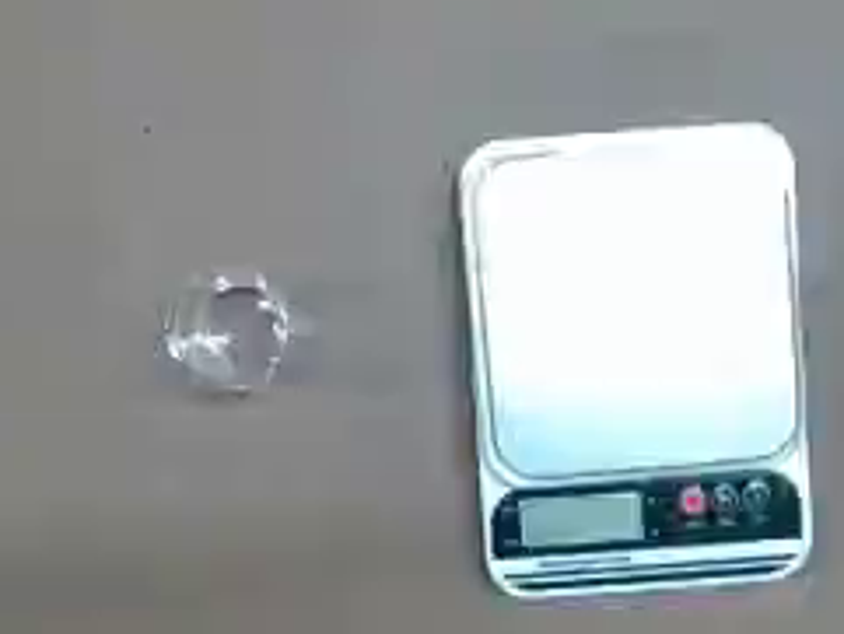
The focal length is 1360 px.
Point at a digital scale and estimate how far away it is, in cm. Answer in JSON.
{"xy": [635, 345], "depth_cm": 58.8}
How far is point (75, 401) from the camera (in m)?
0.623
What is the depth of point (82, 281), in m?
0.618
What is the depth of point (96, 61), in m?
0.609
